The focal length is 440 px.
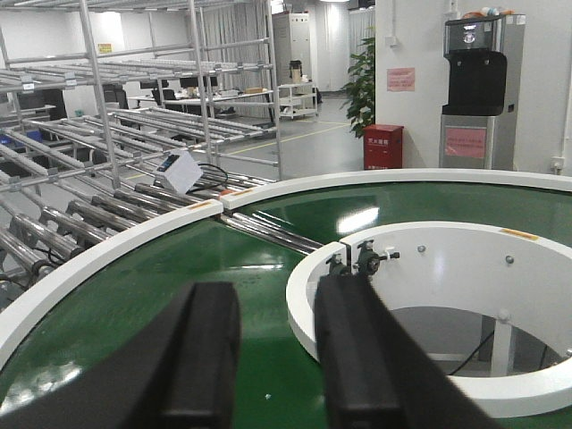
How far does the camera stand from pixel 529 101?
3220 millimetres

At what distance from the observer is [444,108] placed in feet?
10.648

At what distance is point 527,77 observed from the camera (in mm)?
3193

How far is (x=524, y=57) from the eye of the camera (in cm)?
318.6

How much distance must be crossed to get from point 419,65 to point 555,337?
10.685 ft

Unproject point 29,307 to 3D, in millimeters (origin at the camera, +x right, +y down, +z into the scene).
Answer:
(-487, 222, 871)

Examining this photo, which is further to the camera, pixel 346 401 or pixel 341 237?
pixel 341 237

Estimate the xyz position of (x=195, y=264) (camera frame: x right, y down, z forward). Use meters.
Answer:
(-0.201, 0.174, 1.083)

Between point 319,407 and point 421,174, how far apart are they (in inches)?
44.97

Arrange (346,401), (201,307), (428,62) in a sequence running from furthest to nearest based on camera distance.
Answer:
(428,62)
(201,307)
(346,401)

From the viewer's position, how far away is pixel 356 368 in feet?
0.271

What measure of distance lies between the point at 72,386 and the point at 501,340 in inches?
45.99

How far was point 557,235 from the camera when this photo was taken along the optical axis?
1.104m

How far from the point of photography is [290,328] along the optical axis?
81.1cm

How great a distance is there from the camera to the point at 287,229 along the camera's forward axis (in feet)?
4.156

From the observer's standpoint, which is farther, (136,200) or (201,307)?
(136,200)

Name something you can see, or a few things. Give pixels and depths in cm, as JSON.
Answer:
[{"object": "belt", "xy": [135, 305], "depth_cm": 92.0}]

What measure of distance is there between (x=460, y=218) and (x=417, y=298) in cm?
27.4
